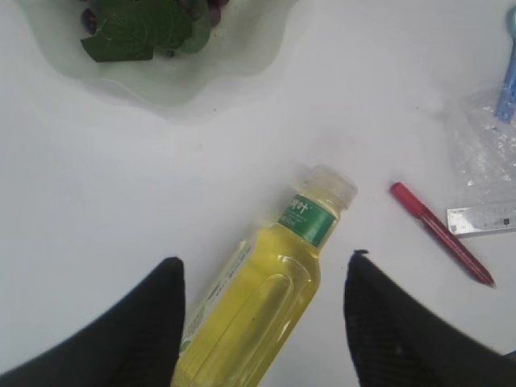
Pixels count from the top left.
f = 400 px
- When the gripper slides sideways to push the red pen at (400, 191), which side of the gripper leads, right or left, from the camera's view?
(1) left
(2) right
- (2)
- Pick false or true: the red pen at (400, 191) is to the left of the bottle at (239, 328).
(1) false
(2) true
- (1)
